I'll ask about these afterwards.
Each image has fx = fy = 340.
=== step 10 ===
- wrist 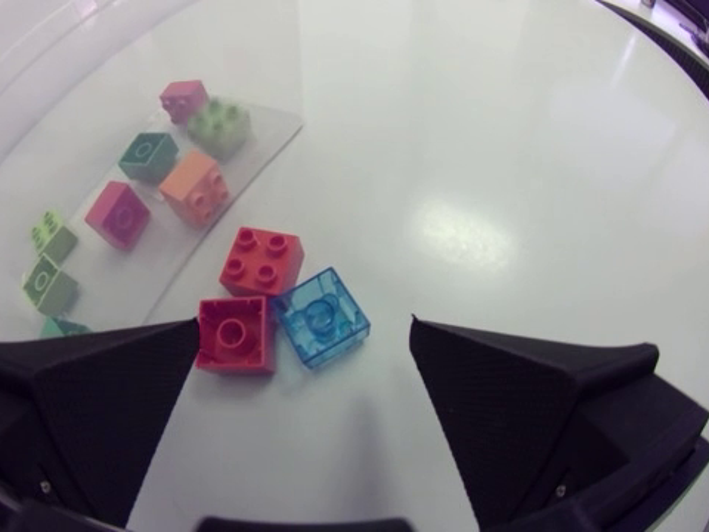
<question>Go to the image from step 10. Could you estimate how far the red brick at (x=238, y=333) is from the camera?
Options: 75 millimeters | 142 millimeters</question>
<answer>142 millimeters</answer>
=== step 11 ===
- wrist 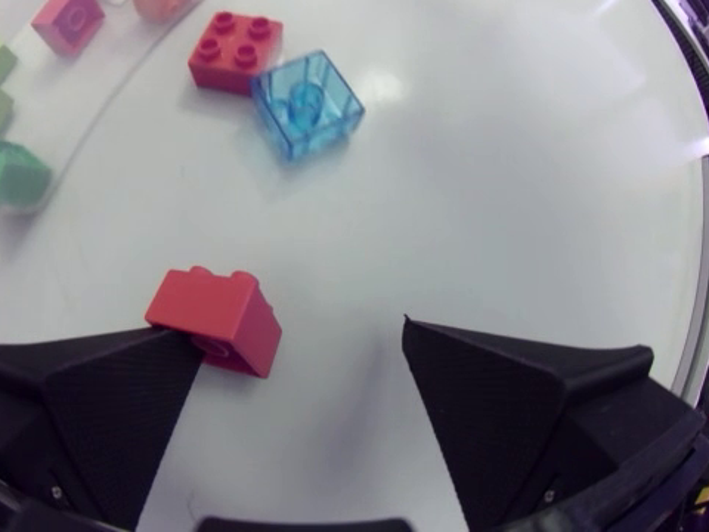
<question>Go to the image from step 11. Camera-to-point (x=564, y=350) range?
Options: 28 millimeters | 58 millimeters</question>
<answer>58 millimeters</answer>
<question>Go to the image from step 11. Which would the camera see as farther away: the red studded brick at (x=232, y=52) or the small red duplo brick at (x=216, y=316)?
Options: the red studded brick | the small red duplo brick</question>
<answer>the red studded brick</answer>
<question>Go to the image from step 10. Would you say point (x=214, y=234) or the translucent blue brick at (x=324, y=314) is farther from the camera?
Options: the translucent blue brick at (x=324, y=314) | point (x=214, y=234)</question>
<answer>point (x=214, y=234)</answer>
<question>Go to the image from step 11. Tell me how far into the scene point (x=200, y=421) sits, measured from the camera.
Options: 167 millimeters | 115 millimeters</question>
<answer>115 millimeters</answer>
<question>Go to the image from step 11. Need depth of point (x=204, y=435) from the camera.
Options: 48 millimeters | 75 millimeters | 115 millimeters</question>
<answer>115 millimeters</answer>
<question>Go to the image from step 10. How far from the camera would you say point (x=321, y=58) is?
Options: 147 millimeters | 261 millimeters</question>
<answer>261 millimeters</answer>
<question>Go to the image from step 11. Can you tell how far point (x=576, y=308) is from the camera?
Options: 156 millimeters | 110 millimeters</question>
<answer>156 millimeters</answer>
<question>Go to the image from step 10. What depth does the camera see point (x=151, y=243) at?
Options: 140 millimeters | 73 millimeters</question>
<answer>140 millimeters</answer>
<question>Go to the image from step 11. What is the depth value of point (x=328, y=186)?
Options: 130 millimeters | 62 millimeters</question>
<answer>130 millimeters</answer>
